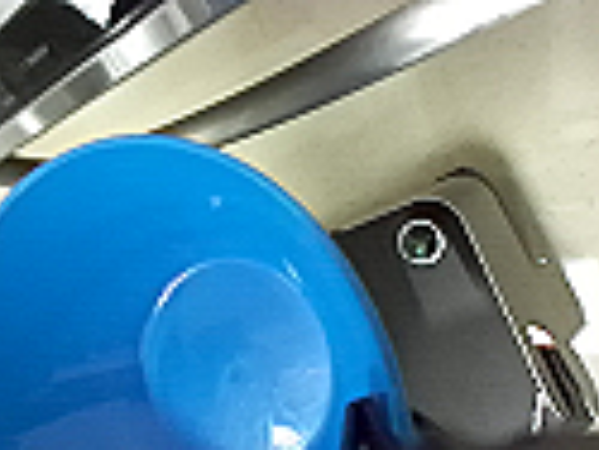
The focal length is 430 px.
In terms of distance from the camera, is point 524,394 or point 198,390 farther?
point 524,394

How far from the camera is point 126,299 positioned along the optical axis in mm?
204

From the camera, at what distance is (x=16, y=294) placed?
0.602ft

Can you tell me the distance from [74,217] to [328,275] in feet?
0.375

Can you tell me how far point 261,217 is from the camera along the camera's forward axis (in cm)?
16.0

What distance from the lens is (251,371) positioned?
0.191m

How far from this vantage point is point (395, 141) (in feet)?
2.713

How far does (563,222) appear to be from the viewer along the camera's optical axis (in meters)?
0.685

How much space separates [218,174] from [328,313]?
0.214 feet

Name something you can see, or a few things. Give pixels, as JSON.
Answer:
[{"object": "dishwasher", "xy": [59, 83]}]

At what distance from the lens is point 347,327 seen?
0.474ft

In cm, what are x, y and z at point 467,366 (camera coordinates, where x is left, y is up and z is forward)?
(-19.2, -16.3, 49.0)

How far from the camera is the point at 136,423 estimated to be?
198 mm

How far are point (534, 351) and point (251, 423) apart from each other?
0.401m

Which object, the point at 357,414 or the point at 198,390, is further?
the point at 198,390

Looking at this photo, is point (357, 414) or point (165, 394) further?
point (165, 394)

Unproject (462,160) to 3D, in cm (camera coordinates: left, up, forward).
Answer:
(-29.0, 11.5, 76.1)

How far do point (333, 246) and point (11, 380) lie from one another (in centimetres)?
15.1
